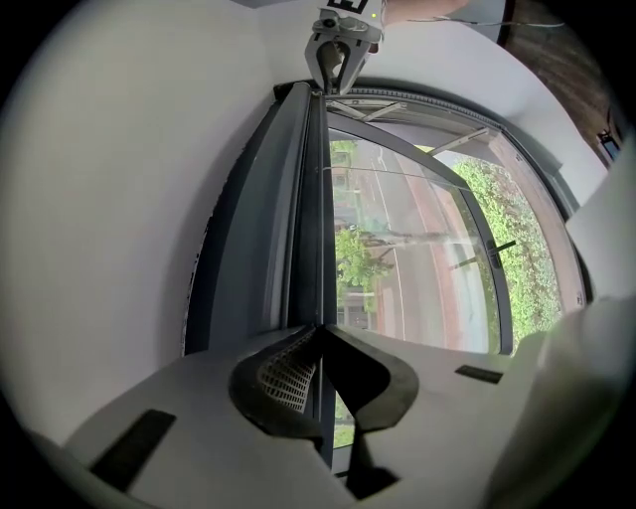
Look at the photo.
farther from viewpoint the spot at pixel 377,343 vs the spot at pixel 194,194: spot at pixel 194,194
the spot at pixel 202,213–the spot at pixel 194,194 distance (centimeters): 2.3
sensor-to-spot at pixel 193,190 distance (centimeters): 13.1
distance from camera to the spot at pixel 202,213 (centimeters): 14.5
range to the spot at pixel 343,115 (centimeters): 38.2
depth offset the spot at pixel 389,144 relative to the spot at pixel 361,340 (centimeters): 36.4
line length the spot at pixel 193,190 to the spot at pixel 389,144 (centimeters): 59.9
